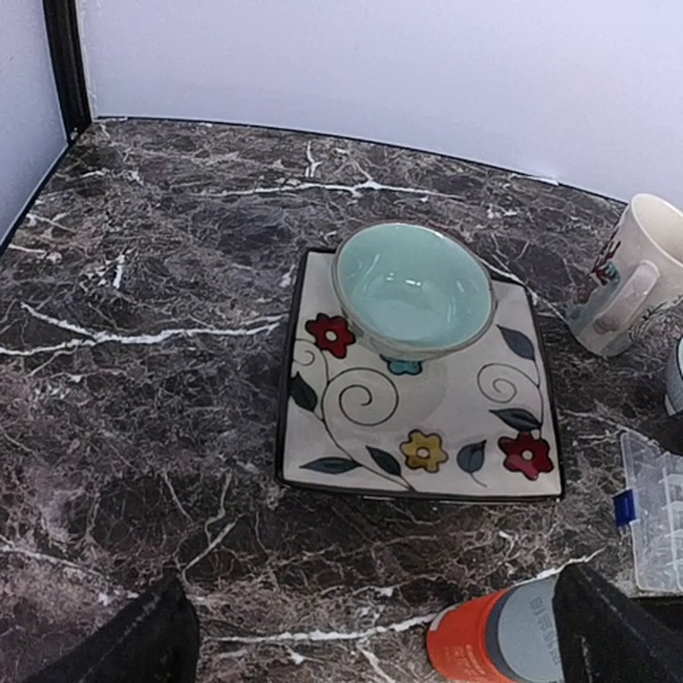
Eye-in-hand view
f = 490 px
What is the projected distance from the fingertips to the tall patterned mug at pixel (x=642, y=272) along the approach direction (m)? 0.254 m
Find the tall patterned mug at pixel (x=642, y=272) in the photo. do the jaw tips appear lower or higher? lower
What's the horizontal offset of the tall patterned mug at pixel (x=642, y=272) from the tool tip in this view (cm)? 20.1 cm to the right
